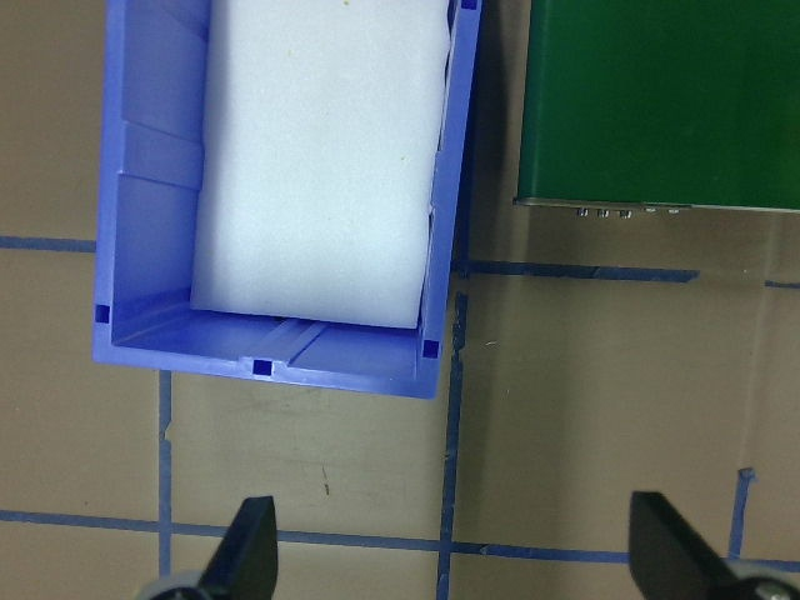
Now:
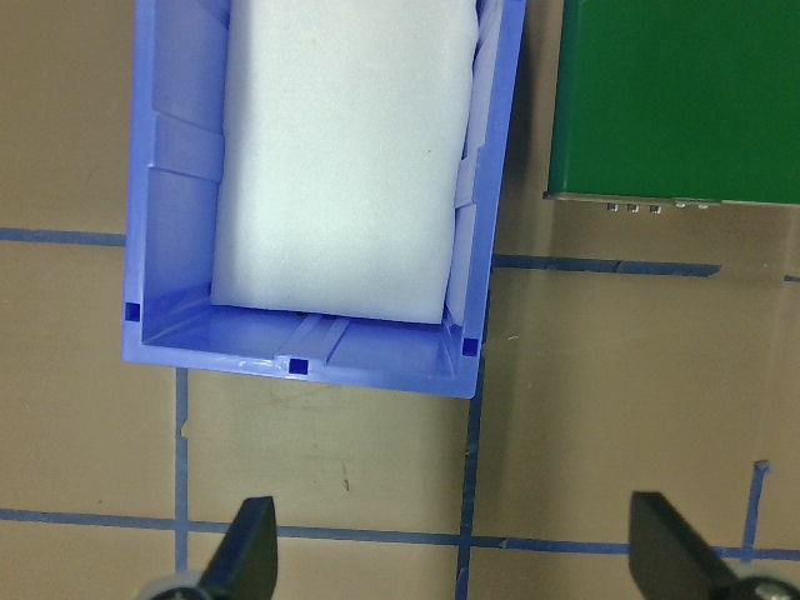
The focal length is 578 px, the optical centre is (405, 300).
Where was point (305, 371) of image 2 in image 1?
[269, 372]
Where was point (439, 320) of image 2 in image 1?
[414, 325]
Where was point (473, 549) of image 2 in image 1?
[453, 555]
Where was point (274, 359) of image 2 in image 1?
[238, 360]
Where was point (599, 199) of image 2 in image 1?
[567, 204]
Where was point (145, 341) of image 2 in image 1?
[115, 342]
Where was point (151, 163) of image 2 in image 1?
[121, 169]
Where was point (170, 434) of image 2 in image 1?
[154, 437]
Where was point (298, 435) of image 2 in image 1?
[279, 439]
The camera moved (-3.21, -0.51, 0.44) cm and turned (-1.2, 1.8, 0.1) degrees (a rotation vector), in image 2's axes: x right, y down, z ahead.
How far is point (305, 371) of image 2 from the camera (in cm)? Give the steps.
Same point in image 1: (269, 372)
Lens distortion: small
Corrected for the turn = (269, 372) rotated by (1.2, -1.8, -0.1) degrees = (250, 361)
Parallax in x = 250 - 305 = -55 px
Pixels from centre = 250 - 405 = -155 px
Depth = (focal length * move right - pixels from centre * move ahead) / parallax = (578 * (-3.21) - (-155) * 0.44) / (-55) = (-1855.38 - (-68.2)) / (-55) = -1787.18 / (-55) = 32.5 cm
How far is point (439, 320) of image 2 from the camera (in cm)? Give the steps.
Same point in image 1: (414, 325)
Lens distortion: small
Corrected for the turn = (414, 325) rotated by (1.2, -1.8, -0.1) degrees = (396, 313)
Parallax in x = 396 - 439 = -43 px
Pixels from centre = 396 - 405 = -9 px
Depth = (focal length * move right - pixels from centre * move ahead) / parallax = (578 * (-3.21) - (-9) * 0.44) / (-43) = (-1855.38 - (-3.96)) / (-43) = -1851.42 / (-43) = 43.1 cm
